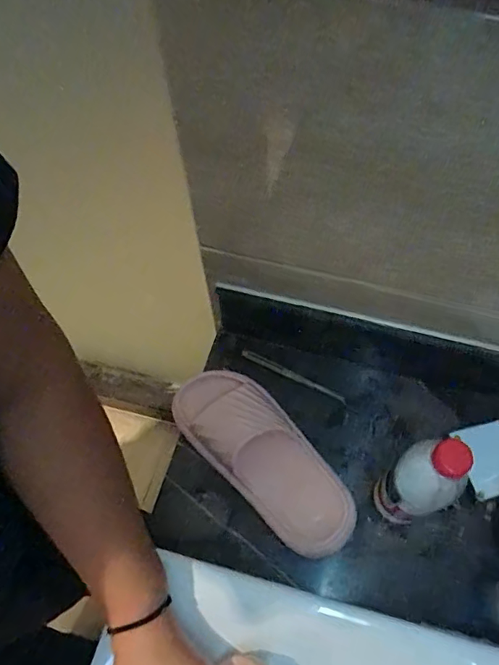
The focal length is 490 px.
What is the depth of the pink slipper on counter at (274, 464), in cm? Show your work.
Opposite edges: (191, 377), (342, 547)
Physical span ≈ 27.2 cm
Apparent span = sqrt((342 - 191)^2 + (547 - 377)^2) = 227 px
Depth = focal length * physical span / apparent span = 490 * 27.2 / 227 = 58.7 cm
